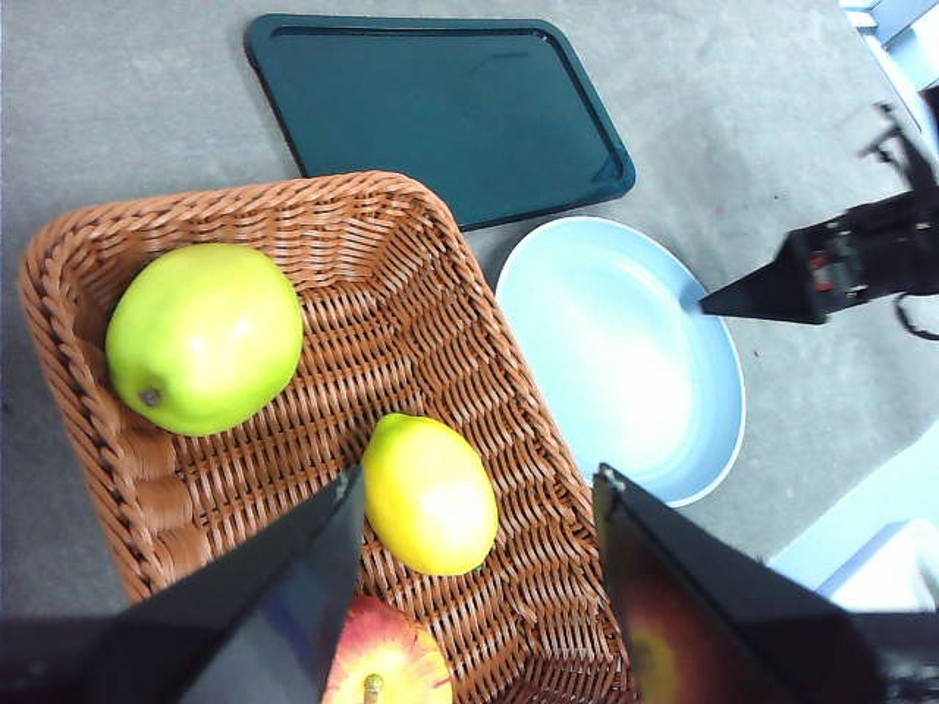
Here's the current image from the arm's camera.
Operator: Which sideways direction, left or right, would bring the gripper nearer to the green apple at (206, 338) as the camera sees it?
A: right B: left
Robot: B
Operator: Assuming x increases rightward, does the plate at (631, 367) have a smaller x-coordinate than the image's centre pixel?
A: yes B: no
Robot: B
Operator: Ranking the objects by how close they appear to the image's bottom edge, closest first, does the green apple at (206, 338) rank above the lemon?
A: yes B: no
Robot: B
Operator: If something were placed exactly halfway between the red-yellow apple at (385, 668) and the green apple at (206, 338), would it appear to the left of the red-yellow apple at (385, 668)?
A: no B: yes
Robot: B
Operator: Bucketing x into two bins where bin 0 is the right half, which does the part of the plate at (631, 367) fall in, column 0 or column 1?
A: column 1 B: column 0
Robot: B
